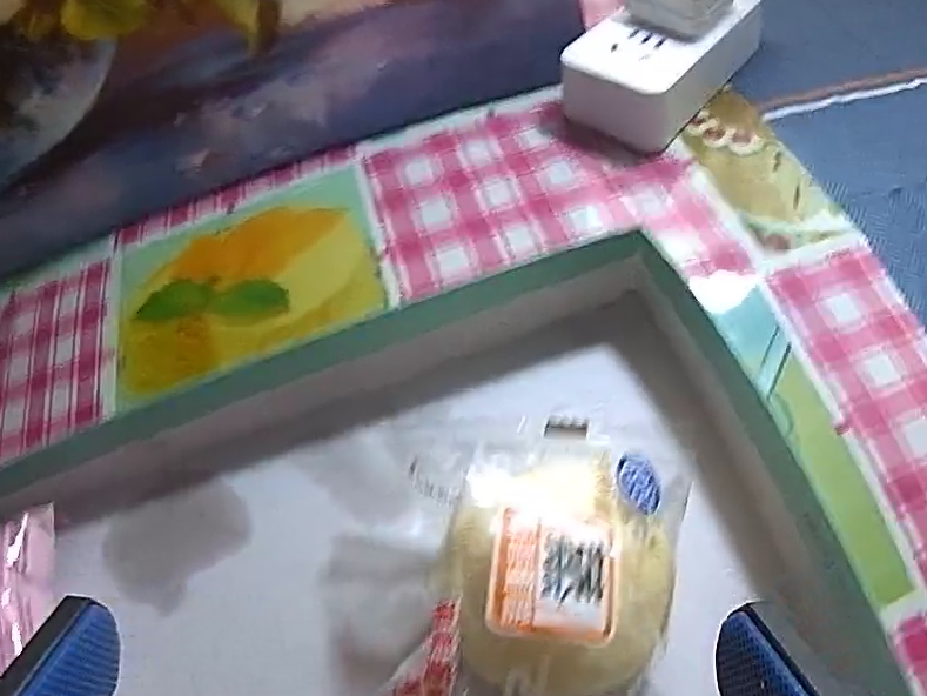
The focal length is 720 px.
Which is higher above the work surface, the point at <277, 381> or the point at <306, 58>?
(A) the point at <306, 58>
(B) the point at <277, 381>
A

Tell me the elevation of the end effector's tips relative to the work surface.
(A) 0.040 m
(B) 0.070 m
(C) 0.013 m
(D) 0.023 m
B

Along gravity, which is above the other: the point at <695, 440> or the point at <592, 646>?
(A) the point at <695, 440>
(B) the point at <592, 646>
B

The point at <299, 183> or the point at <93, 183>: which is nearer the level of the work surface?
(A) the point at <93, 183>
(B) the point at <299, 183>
B

